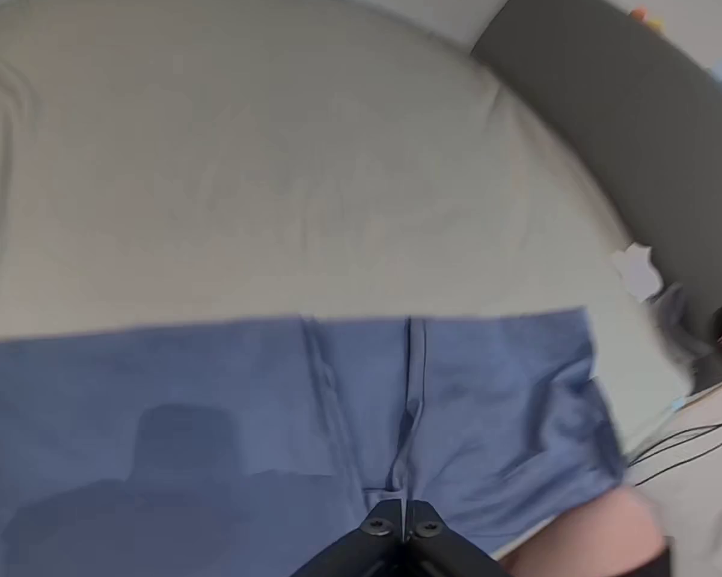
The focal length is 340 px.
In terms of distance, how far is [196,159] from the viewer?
0.853ft

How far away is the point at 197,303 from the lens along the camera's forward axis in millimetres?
196

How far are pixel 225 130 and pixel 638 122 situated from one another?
95.3cm

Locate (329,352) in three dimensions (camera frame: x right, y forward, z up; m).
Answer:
(-0.020, 0.212, -0.040)

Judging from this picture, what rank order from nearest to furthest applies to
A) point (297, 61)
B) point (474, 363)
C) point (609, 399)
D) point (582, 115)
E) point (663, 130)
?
point (474, 363)
point (609, 399)
point (297, 61)
point (663, 130)
point (582, 115)

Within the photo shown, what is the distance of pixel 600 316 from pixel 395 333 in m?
0.349

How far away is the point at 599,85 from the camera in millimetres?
735

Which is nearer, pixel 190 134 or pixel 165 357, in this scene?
pixel 165 357

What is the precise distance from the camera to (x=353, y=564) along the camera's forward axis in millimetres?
62

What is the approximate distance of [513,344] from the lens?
0.925 feet

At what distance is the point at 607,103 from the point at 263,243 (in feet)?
3.350

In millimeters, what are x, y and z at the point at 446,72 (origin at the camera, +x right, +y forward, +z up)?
(194, 760, 563)

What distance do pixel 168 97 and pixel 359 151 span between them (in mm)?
216

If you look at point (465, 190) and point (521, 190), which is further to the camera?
point (521, 190)

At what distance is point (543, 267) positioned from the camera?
38.8cm

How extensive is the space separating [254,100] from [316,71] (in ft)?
0.512

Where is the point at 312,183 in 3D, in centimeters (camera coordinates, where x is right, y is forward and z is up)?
(-4.4, 29.5, 9.4)

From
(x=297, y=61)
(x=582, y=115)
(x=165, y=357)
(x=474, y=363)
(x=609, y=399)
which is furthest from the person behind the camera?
(x=582, y=115)

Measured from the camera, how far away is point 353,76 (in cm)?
48.3

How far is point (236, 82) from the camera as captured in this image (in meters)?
0.352

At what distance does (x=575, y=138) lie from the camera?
2.725 feet

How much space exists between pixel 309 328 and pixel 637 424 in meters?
0.438

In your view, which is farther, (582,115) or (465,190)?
(582,115)
